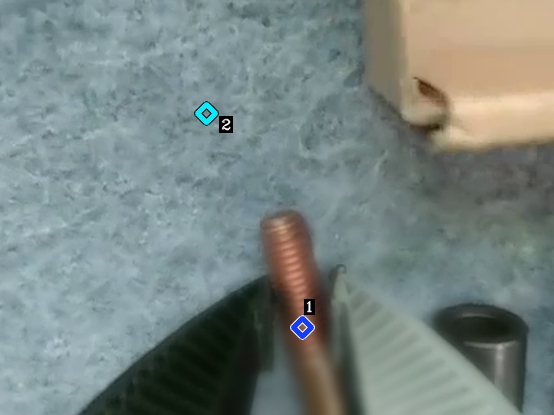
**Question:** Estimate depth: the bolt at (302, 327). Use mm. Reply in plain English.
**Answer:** The distance between the lens and the bolt at (302, 327) is 117 mm.

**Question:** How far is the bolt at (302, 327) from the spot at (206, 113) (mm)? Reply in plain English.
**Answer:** The spot at (206, 113) lies at a distance from the bolt at (302, 327) of about 46 mm.

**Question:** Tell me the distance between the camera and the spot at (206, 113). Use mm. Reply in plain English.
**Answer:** From the lens, the spot at (206, 113) is about 117 mm away.

